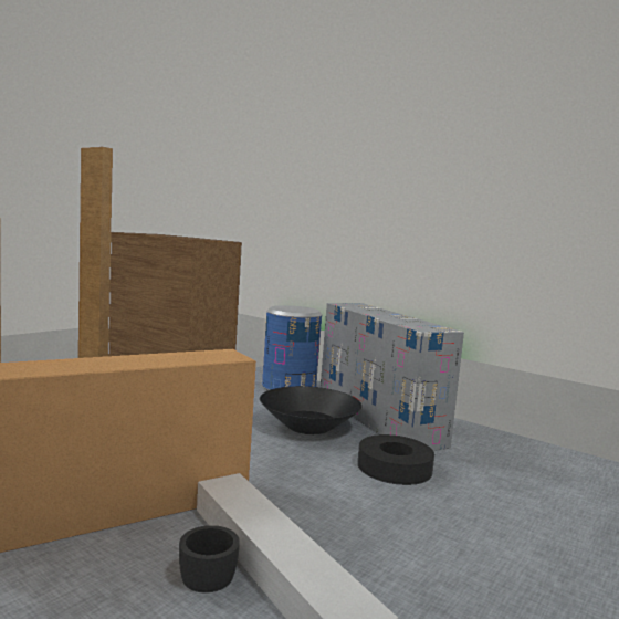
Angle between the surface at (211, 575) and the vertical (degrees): 5°
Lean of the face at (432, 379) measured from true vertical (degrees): 0°
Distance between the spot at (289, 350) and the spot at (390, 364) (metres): 0.17 m
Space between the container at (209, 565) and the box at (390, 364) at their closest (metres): 0.25 m
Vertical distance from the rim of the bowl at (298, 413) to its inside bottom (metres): 0.02 m
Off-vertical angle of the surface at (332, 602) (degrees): 90°
